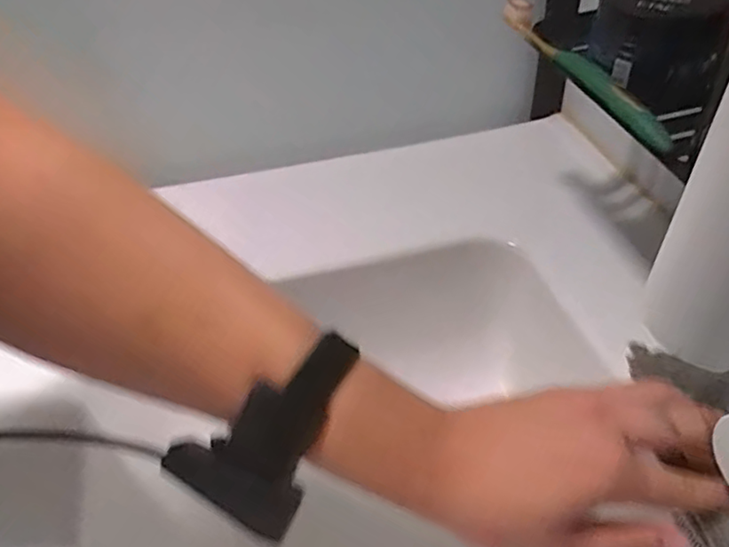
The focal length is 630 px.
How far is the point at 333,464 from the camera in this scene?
0.974 ft

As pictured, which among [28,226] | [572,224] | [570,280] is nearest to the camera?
[28,226]

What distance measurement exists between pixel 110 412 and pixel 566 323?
0.991 feet

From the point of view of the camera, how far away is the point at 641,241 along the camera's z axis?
0.464 meters

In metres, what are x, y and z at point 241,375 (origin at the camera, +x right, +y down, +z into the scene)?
(-0.054, 0.045, 0.281)

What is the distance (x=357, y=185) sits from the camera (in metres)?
0.555

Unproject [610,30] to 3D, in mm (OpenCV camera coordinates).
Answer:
(143, -140, 366)

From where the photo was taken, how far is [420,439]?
0.300m

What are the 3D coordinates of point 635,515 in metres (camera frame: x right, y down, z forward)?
(0.135, 0.120, 0.292)

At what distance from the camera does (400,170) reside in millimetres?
565

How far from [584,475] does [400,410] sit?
9.3cm

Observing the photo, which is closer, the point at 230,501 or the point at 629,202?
the point at 230,501

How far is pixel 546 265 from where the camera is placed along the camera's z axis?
463mm

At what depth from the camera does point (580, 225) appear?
494 mm

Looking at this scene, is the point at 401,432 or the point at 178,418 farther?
the point at 178,418

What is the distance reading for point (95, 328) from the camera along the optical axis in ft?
0.893

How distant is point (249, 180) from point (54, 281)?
0.291 m

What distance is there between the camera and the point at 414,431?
0.301 meters

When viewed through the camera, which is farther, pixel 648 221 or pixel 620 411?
pixel 648 221

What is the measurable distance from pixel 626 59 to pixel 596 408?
0.199 metres

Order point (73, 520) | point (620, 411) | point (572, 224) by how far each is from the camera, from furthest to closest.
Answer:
point (572, 224), point (73, 520), point (620, 411)

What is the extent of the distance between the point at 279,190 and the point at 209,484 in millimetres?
294

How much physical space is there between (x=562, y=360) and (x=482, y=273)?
92 mm
